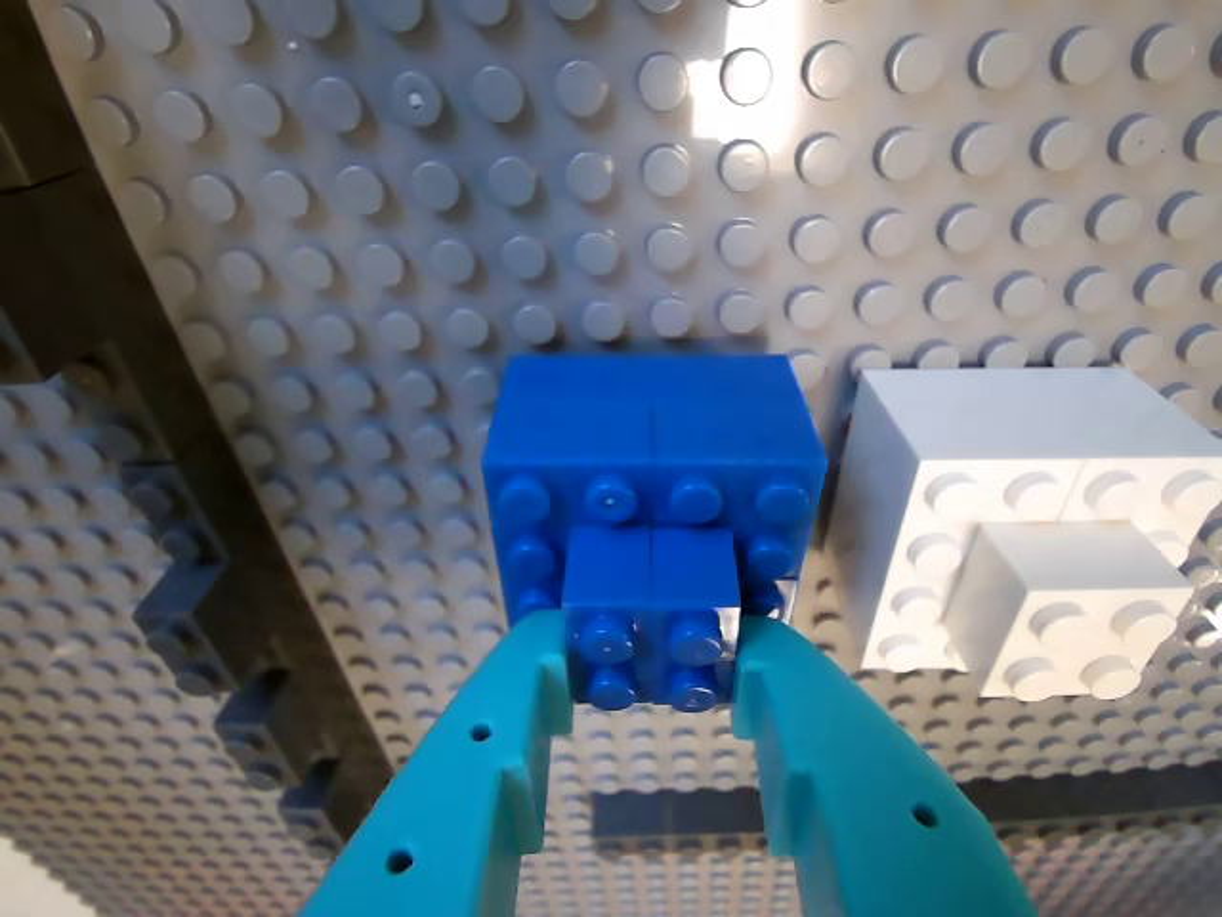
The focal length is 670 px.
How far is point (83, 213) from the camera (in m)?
0.07
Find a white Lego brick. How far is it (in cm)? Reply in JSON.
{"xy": [1062, 606], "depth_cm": 5.9}
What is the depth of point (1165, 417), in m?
0.07
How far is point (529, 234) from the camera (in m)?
0.07
